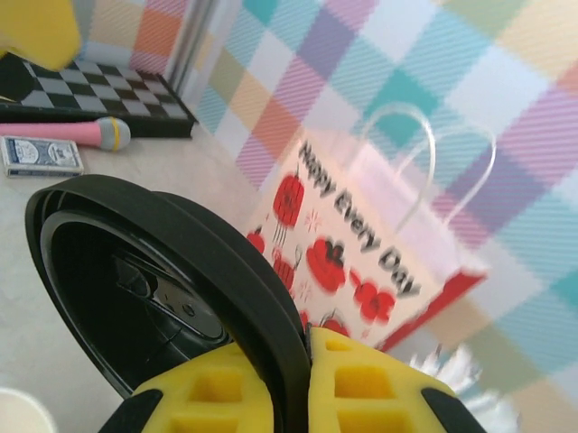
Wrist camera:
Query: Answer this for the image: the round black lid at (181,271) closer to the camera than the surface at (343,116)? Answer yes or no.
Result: yes
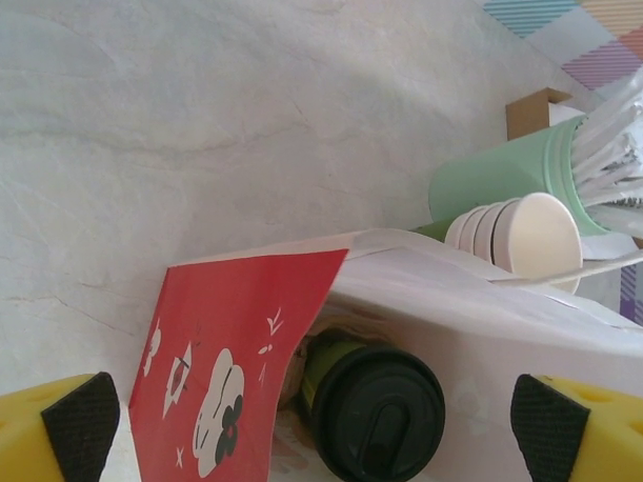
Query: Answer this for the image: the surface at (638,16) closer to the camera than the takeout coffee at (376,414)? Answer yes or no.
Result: no
